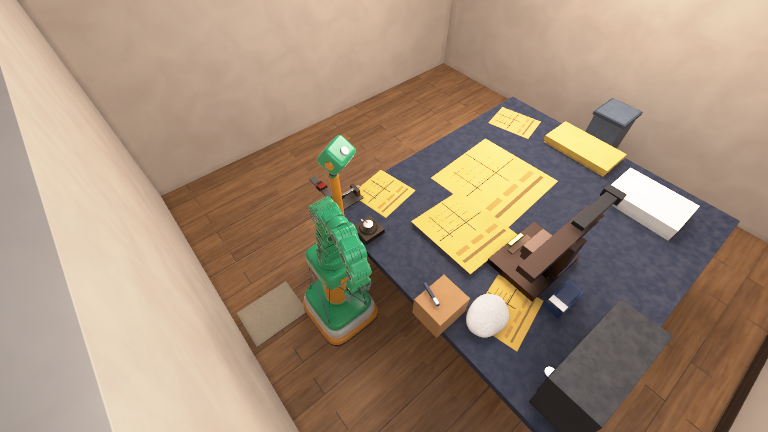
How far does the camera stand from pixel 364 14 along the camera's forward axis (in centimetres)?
391.8

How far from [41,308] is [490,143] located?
3.008 meters

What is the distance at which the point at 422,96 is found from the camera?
4.766 metres

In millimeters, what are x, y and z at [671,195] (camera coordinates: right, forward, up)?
(2045, 2556, 146)

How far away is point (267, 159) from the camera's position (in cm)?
401.5

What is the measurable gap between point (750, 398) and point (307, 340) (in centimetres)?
300.2

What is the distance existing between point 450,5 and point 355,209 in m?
3.541

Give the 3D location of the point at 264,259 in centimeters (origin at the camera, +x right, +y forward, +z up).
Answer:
(-106.6, 320.5, -38.8)

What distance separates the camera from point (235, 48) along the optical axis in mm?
3262

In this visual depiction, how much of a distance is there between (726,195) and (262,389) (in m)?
4.264

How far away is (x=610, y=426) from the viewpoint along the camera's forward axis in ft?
7.843

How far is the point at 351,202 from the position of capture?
2646 mm

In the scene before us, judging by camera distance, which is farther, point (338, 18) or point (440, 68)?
point (440, 68)

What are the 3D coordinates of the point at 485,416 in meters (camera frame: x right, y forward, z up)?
(0.686, 2.429, -1.356)

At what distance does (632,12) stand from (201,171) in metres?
4.408

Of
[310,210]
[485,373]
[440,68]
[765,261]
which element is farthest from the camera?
[440,68]

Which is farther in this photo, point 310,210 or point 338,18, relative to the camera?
point 338,18

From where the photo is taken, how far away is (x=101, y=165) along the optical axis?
1.478 metres

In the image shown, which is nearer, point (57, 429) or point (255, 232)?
point (57, 429)

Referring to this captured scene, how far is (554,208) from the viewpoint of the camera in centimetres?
262.8

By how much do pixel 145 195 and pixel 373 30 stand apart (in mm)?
3033

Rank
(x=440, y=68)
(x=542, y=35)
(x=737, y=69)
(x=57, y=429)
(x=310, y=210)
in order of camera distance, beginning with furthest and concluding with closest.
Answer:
(x=440, y=68)
(x=542, y=35)
(x=737, y=69)
(x=310, y=210)
(x=57, y=429)

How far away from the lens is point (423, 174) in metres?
2.849
